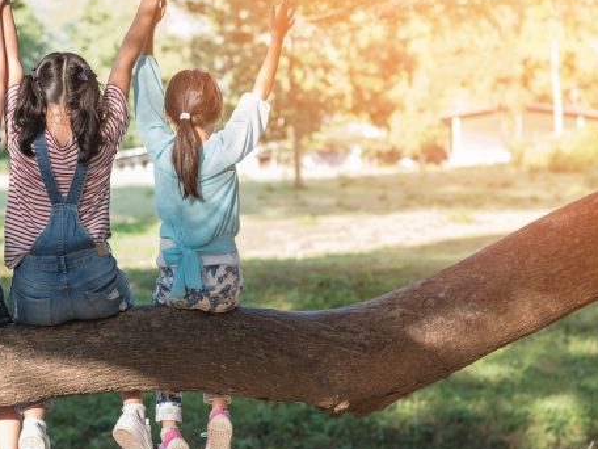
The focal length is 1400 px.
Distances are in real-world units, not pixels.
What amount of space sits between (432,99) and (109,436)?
181 feet

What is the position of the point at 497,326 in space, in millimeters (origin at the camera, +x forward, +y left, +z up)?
(5701, -802, -411)

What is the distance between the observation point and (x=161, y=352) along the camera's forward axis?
5367 millimetres

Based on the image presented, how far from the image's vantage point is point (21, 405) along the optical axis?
549 cm

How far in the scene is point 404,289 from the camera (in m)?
5.76

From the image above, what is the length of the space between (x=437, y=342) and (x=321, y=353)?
479 mm

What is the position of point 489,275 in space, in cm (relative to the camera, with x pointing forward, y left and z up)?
(573, -77, -21)

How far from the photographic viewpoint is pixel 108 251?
17.9 ft

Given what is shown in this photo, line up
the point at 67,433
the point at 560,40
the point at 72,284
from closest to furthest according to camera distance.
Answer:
1. the point at 72,284
2. the point at 67,433
3. the point at 560,40

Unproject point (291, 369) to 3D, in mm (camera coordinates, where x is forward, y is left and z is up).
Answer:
(5506, 28, -569)

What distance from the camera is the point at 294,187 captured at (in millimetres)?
45115

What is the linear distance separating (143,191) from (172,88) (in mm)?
41871

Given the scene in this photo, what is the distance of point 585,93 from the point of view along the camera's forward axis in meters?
77.9

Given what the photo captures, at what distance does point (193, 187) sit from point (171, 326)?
1.79 ft

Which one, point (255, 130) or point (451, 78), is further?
point (451, 78)

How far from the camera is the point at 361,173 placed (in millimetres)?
58715

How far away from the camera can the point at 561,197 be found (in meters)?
34.9

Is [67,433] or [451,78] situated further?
[451,78]

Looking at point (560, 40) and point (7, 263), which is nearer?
point (7, 263)

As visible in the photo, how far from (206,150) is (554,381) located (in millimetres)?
8888

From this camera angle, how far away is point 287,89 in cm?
4287

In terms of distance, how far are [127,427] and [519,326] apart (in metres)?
1.64

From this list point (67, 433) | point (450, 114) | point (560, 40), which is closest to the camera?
point (67, 433)
